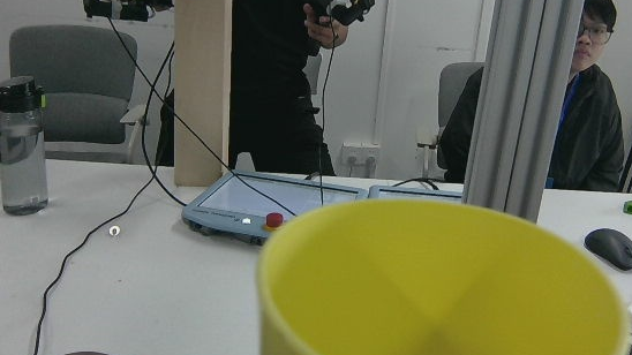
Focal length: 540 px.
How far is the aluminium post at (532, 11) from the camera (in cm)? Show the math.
Actual size ≈ 6.6 cm
Opposite edges: (494, 3), (579, 21)
Size in pixels = √((579 - 494)² + (21 - 3)²) = 87 px
Distance from the camera = focal length · actual size / size in pixels = 540 · 6.6 / 87 = 41.0 cm
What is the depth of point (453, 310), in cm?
14.6
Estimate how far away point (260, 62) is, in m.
1.35
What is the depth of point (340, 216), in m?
0.14
